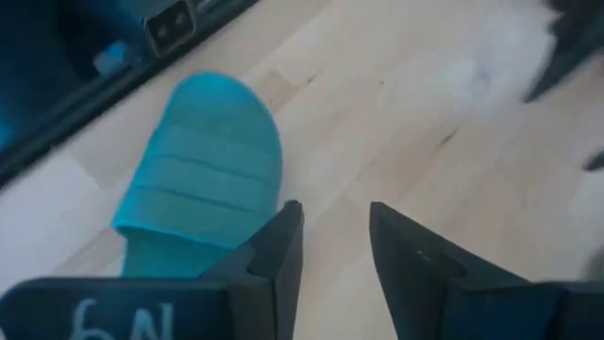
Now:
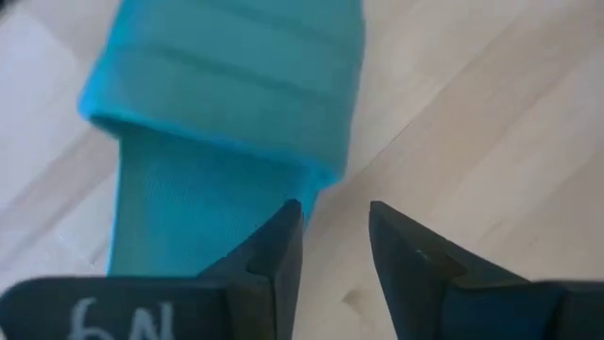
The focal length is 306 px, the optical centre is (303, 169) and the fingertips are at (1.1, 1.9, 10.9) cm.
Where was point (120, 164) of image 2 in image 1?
[126, 250]
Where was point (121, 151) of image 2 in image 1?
[127, 243]
